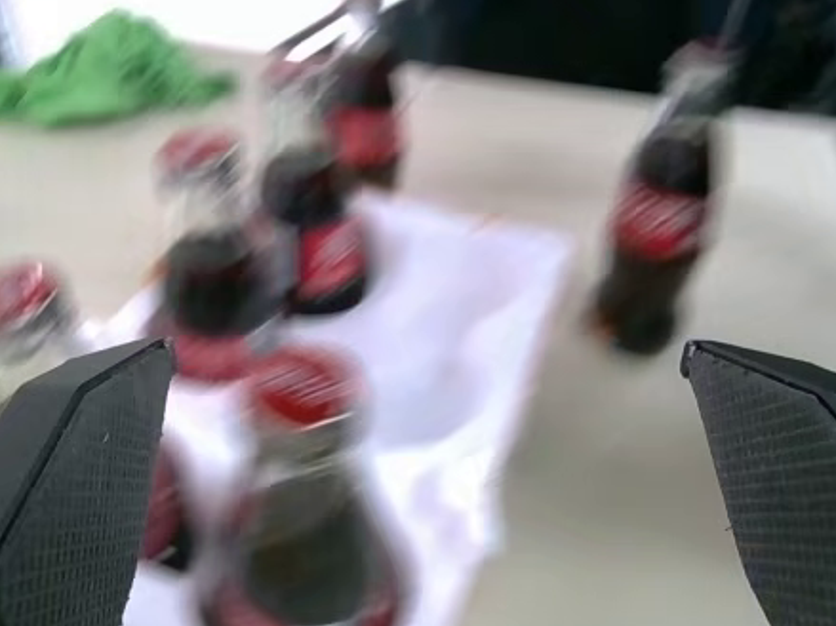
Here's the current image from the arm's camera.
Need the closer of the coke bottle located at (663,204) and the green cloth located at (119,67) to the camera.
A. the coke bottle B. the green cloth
A.
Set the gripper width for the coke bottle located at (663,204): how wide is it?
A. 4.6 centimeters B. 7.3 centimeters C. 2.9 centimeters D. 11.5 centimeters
A.
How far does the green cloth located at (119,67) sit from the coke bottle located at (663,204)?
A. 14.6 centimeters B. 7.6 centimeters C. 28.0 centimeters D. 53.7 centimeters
D.
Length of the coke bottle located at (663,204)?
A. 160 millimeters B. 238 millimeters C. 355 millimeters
A.
